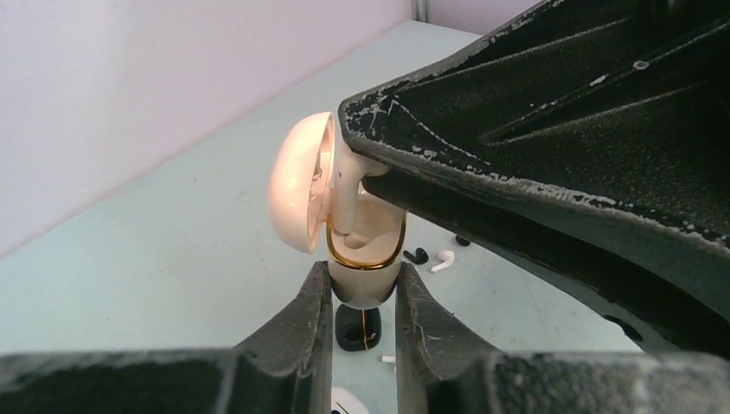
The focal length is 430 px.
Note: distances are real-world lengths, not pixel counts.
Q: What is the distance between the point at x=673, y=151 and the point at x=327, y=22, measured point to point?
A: 826 millimeters.
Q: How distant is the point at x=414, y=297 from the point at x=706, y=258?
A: 61 millimeters.
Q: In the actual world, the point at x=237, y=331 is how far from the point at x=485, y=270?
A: 267 millimeters.
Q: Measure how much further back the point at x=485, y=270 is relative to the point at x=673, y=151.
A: 377 millimeters.
